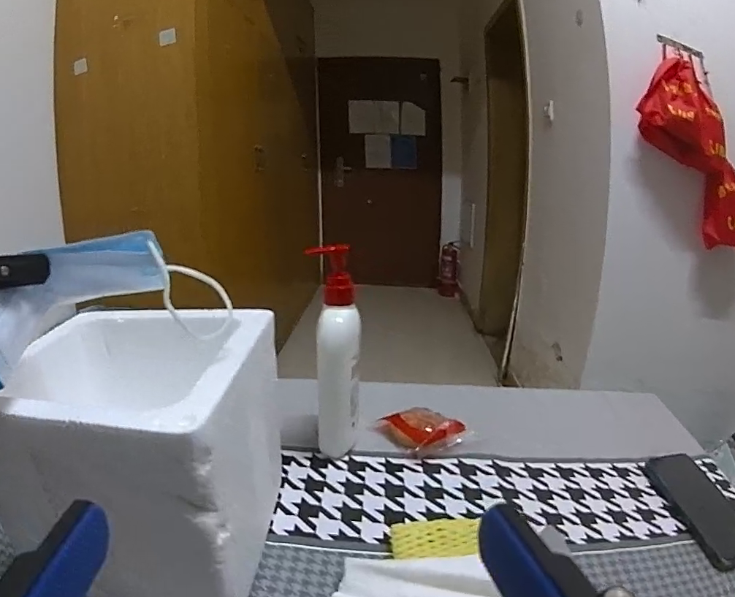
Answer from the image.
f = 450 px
Q1. Work out how far the spot at pixel (556, 408) is from the camera's viewpoint.
A1. 52.1 centimeters.

Q2. Work out how far the spot at pixel (403, 562) is from the camera's viewpoint.
A2. 24.8 centimeters.

Q3. Work out how far the spot at pixel (577, 69) is from the camera's viewpoint.
A3. 130.5 centimeters.

Q4. Work out how far the spot at pixel (345, 212) is from the camera's viewpoint.
A4. 386.0 centimeters.

